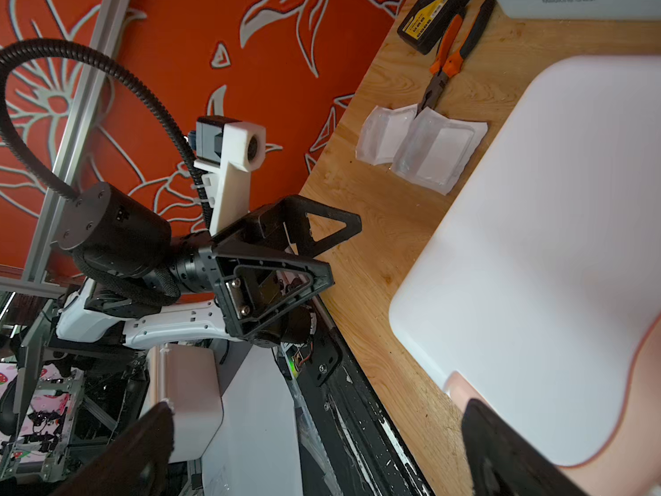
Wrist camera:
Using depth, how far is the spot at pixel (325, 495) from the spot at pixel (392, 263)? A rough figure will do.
0.32 m or so.

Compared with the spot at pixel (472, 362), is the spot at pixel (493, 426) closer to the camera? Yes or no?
yes

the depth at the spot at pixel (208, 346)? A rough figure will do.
Around 0.86 m.

